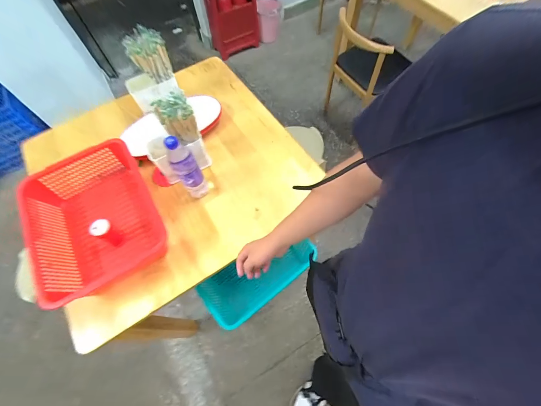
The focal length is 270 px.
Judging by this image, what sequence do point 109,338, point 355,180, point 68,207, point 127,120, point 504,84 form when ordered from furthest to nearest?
1. point 127,120
2. point 68,207
3. point 109,338
4. point 355,180
5. point 504,84

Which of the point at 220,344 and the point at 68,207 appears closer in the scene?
the point at 68,207

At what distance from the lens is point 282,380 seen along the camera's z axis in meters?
1.221

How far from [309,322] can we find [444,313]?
1.154m

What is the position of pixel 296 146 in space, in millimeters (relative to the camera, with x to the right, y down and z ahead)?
(82, -178, 841)

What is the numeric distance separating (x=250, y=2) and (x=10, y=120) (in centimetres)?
185.5

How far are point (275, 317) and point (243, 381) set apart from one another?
0.304 metres

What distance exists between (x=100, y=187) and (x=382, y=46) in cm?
123.0

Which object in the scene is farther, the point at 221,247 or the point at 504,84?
the point at 221,247

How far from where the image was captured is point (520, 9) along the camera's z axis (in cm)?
17.5

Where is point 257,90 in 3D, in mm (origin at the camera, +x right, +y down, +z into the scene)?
(-104, -888, 2114)

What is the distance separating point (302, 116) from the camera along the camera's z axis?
1.864m

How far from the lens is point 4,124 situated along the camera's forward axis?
1583 millimetres

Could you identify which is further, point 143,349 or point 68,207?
point 143,349

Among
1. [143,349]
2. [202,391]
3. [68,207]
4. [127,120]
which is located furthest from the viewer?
[143,349]

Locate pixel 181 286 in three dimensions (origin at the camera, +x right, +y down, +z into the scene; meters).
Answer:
(-0.225, 0.212, 0.677)

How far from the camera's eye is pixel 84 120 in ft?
3.026

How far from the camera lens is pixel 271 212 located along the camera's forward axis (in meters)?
0.765

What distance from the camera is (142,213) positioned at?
2.516ft

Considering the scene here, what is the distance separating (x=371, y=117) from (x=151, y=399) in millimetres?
1487

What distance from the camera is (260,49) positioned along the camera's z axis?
2228 mm

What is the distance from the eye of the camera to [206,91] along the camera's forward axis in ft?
3.272

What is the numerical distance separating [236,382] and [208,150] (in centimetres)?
104.3
